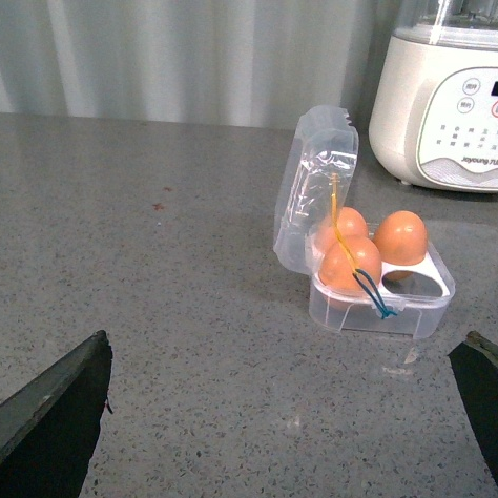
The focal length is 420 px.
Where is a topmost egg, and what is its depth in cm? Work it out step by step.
Pixel: (399, 239)
Edges: (373, 237), (427, 237)
Apparent span = 427 - 373 = 54 px
Physical span ~ 3.8 cm
Depth = focal length * physical span / apparent span = 420 * 3.8 / 54 = 29.6 cm
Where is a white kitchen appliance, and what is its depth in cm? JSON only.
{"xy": [474, 107], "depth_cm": 44.2}
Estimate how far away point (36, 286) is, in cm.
32.6
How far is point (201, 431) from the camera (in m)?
0.223
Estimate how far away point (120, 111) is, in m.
0.755
